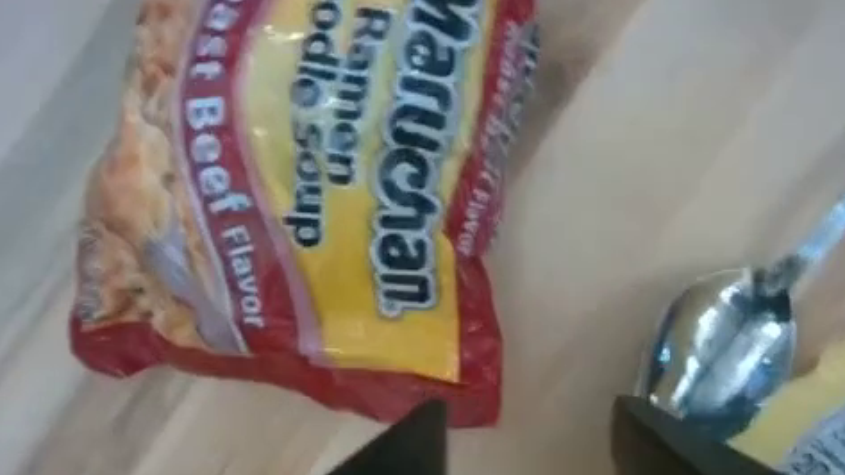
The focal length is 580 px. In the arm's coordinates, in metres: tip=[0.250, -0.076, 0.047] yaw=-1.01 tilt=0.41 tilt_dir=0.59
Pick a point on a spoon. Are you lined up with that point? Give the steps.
Spoon: pixel (722, 352)
Spot straight below the gripper: (524, 402)
Error right in the image ≈ 0.050 m
Error up in the image ≈ 0.015 m
Image right, in the arm's axes = (cos(yaw), sin(yaw)) = (cos(-1.01), sin(-1.01)) = (0.532, -0.847)
Image up, in the arm's axes = (-sin(yaw), cos(yaw)) = (0.847, 0.532)
Move = error right · image right + error up · image up = 0.050 · (0.532, -0.847) + 0.015 · (0.847, 0.532) = (0.039, -0.034) m
New position = tip + move = (0.250, -0.076) + (0.039, -0.034) = (0.289, -0.110) m
Distance to move = √(0.039² + (-0.034)²) = 0.052 m
Lined up (within 0.02 m)? 0.052 ≥ 0.02, so no
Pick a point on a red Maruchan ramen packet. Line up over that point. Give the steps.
Red Maruchan ramen packet: pixel (293, 199)
Spot straight below the gripper: (524, 402)
Error right in the image ≈ -0.052 m
Error up in the image ≈ 0.048 m
Image right, in the arm's axes = (cos(yaw), sin(yaw)) = (cos(-1.01), sin(-1.01)) = (0.532, -0.847)
Image up, in the arm's axes = (-sin(yaw), cos(yaw)) = (0.847, 0.532)
Move = error right · image right + error up · image up = -0.052 · (0.532, -0.847) + 0.048 · (0.847, 0.532) = (0.013, 0.070) m
New position = tip + move = (0.250, -0.076) + (0.013, 0.070) = (0.263, -0.006) m
Distance to move = √(0.013² + 0.070²) = 0.071 m
Lined up before the move (within 0.02 m)? 0.071 ≥ 0.02, so no
